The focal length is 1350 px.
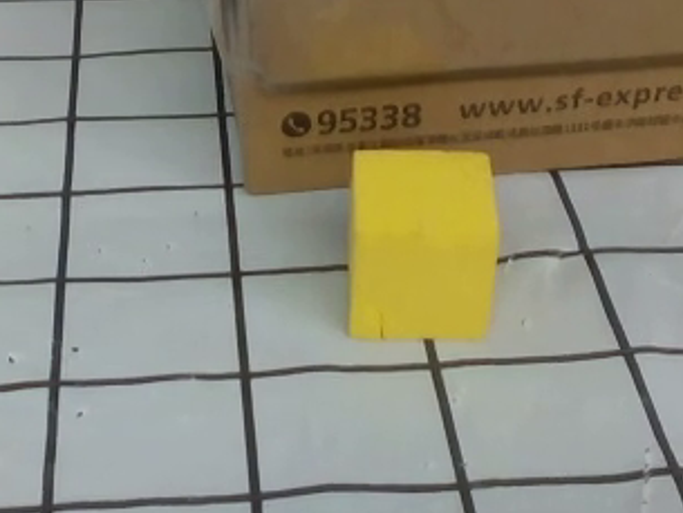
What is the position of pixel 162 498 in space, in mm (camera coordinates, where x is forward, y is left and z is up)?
(315, 42, -57)

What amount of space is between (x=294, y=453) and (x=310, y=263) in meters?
0.073

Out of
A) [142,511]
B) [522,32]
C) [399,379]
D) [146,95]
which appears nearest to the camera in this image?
[142,511]

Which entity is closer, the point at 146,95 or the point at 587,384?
the point at 587,384

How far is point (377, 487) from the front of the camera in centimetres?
32.0

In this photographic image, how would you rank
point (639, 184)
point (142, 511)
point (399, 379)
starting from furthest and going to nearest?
point (639, 184) > point (399, 379) > point (142, 511)

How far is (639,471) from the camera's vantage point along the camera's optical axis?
327 mm

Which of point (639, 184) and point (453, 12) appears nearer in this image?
point (453, 12)

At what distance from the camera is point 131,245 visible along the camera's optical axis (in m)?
0.388

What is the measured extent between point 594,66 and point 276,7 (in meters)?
0.094

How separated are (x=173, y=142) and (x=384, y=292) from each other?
0.113 metres

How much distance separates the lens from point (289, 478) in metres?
0.321

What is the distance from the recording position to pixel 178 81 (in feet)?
1.502

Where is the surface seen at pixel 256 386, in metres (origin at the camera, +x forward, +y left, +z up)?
(0.345, 0.022, -0.033)

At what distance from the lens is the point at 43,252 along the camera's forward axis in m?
0.385

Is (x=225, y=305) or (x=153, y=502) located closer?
(x=153, y=502)

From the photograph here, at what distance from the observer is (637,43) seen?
15.26 inches

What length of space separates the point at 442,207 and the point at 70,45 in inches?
7.47

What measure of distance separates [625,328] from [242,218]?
0.113 metres

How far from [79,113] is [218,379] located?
136 mm

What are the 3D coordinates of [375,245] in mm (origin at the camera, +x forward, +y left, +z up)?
(338, -8, 3)

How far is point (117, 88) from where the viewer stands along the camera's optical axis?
453mm

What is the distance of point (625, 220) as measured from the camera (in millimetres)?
402
